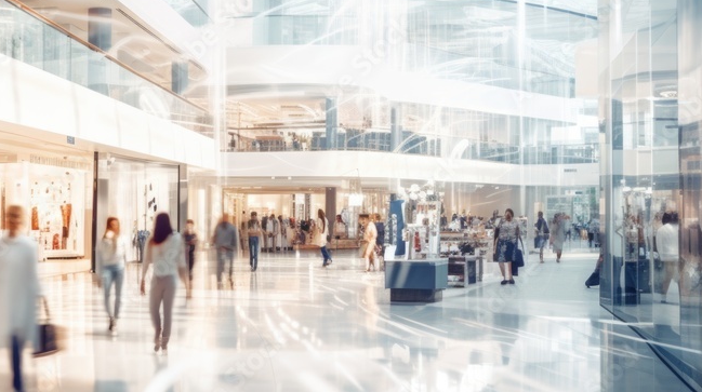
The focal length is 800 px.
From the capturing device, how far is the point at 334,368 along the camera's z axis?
8128 mm

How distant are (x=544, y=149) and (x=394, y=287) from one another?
3695 centimetres

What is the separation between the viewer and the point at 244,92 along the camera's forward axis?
1444 inches

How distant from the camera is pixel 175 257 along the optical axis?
9010 mm

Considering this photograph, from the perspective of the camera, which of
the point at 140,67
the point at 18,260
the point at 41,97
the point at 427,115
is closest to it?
the point at 18,260

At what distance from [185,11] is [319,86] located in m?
10.5

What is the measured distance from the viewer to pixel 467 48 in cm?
4907

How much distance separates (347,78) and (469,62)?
15.1 metres

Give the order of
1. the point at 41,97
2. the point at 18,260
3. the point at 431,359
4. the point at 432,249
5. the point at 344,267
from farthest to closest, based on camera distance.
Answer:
the point at 344,267
the point at 432,249
the point at 41,97
the point at 431,359
the point at 18,260

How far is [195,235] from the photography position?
620 inches

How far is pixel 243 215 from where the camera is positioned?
42.5 metres

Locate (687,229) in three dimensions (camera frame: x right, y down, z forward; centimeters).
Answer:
(338, 34, 844)

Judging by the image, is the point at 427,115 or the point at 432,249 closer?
the point at 432,249

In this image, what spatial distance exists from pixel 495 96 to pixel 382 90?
10.3 metres

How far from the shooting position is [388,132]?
38.2m

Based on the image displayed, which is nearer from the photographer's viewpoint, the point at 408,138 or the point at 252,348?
the point at 252,348

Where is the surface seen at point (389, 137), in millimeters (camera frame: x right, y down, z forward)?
(1812, -2765, 38144)

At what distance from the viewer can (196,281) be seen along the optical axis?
19145 mm

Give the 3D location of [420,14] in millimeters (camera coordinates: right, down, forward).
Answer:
(3884, -10312, 45879)

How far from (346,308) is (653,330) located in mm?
4768

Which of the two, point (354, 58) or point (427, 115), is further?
point (427, 115)

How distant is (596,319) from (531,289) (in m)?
5.06

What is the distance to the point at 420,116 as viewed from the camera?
43.3 meters
